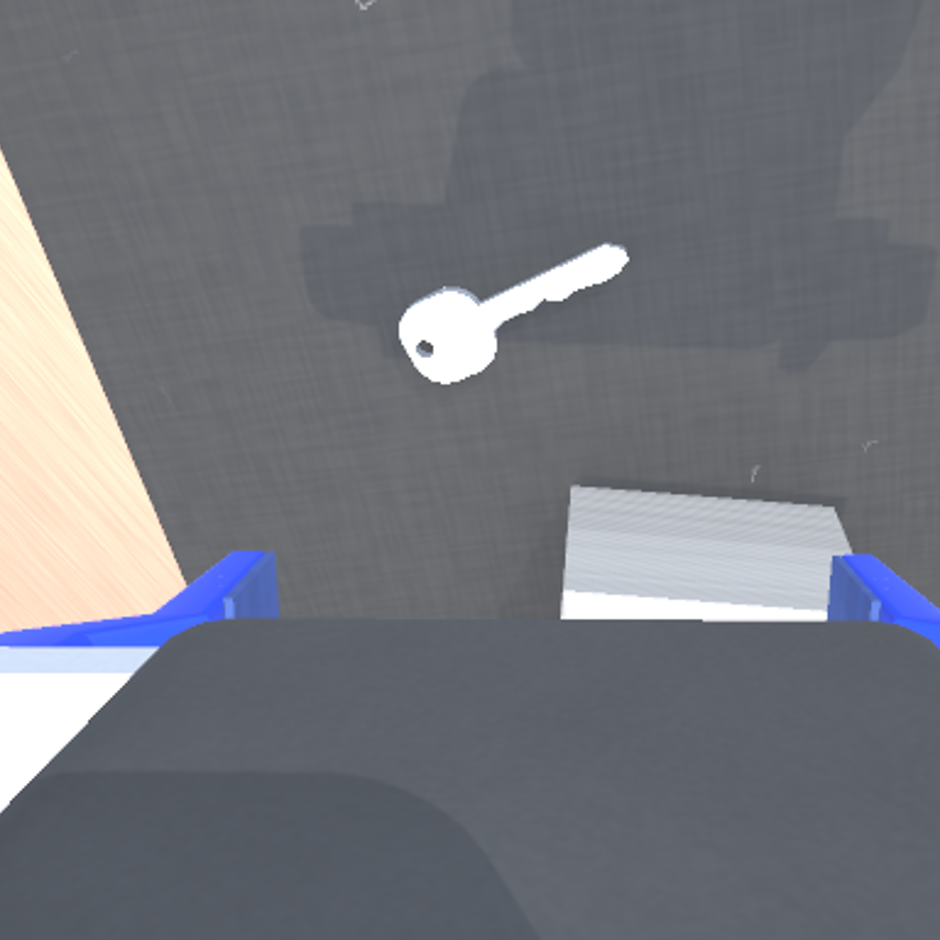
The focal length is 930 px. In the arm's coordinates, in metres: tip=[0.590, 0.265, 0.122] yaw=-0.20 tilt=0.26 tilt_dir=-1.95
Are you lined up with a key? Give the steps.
Key: pixel (476, 319)
Where the gripper would land: (575, 366)
Gap right in the picture ≈ -0.021 m
Gap up in the picture ≈ 0.011 m
Picture right, in the arm's axes = (cos(yaw), sin(yaw)) = (cos(-0.20), sin(-0.20)) = (0.980, -0.199)
Picture up, in the arm's axes = (-sin(yaw), cos(yaw)) = (0.199, 0.980)
Move = gap right × picture right + gap up × picture up = -0.021 × (0.980, -0.199) + 0.011 × (0.199, 0.980) = (-0.018, 0.015) m
Goal = tip + move = (0.590, 0.265) + (-0.018, 0.015) = (0.572, 0.280) m
Length of the move = √((-0.018)² + 0.015²) = 0.023 m
Lined up (within 0.02 m)? 0.023 ≥ 0.02, so no
